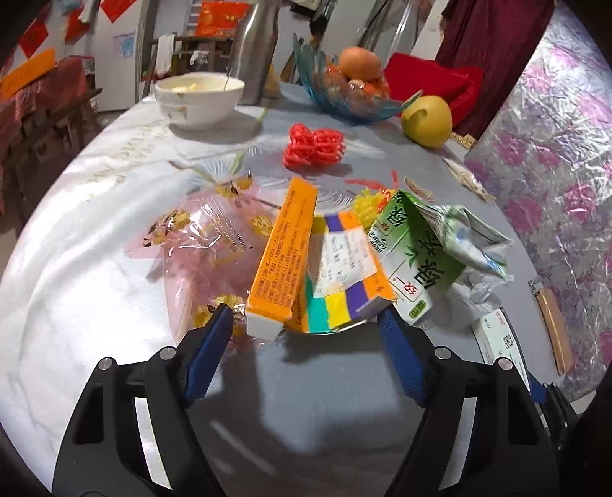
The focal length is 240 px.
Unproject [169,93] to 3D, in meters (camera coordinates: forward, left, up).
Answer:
(0.183, 0.148, 0.163)

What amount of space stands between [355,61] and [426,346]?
18.06 inches

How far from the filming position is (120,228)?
140 mm

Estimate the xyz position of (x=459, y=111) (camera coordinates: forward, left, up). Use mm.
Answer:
(657, -589, 512)

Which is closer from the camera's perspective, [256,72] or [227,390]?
[227,390]

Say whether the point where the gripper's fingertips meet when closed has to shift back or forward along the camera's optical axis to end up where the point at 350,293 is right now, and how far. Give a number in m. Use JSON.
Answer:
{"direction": "back", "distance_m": 0.020}

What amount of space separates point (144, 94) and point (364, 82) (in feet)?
6.633

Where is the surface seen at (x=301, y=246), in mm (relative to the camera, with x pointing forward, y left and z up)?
(114, 2, -1)

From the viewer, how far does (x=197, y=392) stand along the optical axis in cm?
6.2

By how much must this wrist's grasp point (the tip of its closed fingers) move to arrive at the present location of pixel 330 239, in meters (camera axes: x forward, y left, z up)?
(0.005, -0.014, 0.038)

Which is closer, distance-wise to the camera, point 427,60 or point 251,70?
point 251,70

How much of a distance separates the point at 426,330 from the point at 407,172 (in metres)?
0.258

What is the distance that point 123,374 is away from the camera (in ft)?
0.188

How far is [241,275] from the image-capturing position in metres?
0.126

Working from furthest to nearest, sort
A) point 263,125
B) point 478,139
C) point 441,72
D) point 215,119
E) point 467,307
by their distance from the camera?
point 441,72 > point 478,139 > point 263,125 > point 215,119 > point 467,307

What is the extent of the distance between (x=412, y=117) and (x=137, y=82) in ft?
7.521

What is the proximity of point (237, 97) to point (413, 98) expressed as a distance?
36.0cm

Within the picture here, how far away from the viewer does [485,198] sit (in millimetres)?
406

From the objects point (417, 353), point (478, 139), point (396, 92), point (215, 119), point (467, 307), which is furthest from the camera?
point (396, 92)

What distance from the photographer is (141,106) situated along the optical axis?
0.881ft

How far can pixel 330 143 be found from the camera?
0.238 m

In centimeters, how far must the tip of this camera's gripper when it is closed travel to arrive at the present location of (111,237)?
15.2

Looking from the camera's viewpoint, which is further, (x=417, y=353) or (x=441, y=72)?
(x=441, y=72)

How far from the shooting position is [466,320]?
0.182 metres

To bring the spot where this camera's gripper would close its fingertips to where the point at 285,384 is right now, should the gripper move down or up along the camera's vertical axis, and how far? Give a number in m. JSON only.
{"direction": "down", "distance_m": 0.044}

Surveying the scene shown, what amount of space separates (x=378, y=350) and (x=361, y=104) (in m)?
0.403

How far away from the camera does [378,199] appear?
7.44 inches
